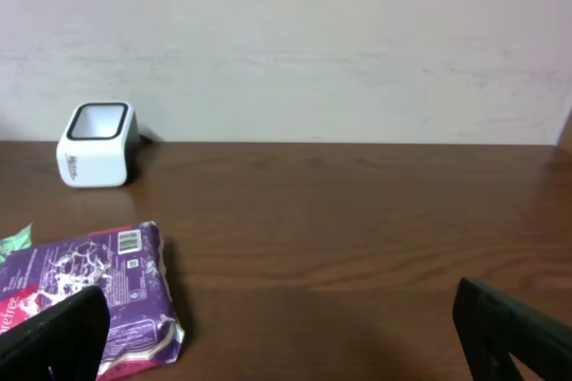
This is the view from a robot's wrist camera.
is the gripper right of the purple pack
Yes.
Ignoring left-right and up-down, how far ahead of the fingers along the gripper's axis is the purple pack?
Approximately 14.7 centimeters.
